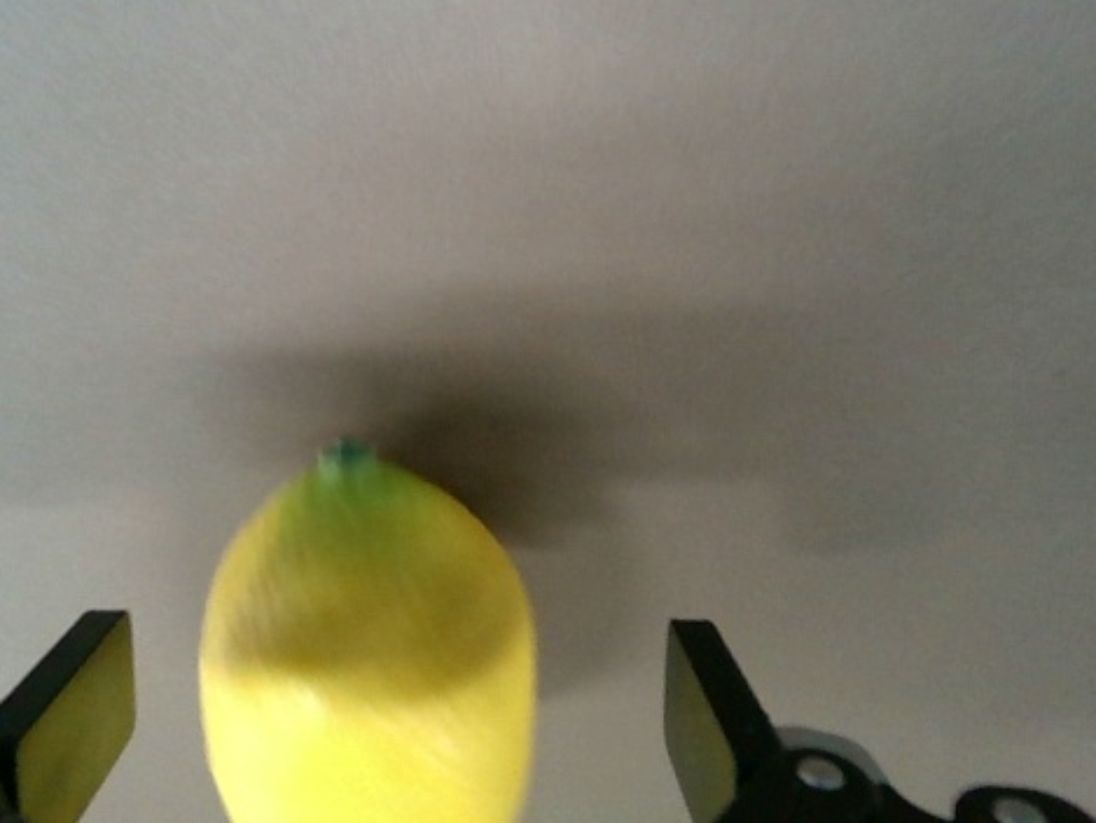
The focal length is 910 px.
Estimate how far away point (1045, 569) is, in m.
0.174
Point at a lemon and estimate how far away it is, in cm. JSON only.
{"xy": [365, 674], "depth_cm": 13.9}
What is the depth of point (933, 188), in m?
0.140
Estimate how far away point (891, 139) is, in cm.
13.7
